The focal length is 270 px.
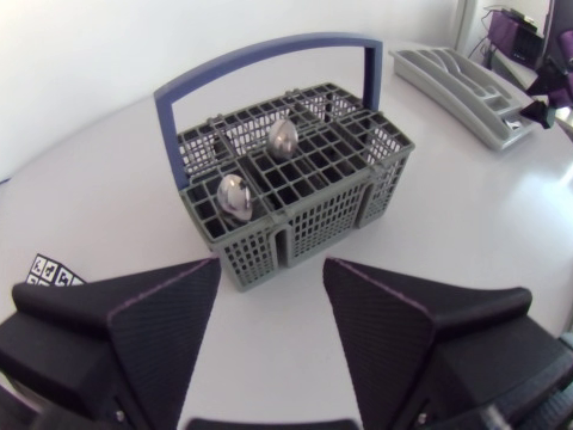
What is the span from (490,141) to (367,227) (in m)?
0.34

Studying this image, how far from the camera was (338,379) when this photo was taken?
0.23 metres

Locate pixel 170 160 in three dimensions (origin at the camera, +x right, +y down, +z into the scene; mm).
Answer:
(-89, -41, 191)

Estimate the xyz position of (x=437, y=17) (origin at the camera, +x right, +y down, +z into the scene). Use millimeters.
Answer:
(714, -878, 847)

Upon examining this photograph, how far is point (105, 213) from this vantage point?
35.2 cm

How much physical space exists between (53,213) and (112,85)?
0.33 meters

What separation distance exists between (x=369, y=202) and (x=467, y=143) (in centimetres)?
32.0

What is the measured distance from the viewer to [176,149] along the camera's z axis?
0.613 ft

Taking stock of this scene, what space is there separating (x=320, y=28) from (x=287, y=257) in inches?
28.34

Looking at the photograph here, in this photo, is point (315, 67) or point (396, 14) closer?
point (315, 67)

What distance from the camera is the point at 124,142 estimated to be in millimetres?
449

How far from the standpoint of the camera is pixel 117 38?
1.341 feet

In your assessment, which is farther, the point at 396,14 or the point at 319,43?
the point at 396,14

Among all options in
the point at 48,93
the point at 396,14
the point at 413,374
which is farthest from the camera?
the point at 396,14

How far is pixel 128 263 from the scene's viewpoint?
306 mm

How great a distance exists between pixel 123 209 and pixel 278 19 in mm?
607

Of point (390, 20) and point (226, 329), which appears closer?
point (226, 329)

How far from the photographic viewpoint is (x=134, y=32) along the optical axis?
1.384 ft

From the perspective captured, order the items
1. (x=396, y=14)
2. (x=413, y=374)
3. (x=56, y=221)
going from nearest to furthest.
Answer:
(x=413, y=374) < (x=56, y=221) < (x=396, y=14)

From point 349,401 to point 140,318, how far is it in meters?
0.25

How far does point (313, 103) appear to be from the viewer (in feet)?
0.93

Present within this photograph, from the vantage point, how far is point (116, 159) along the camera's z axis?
422 millimetres

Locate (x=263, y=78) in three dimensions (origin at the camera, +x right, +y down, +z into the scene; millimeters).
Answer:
(-51, -310, 559)
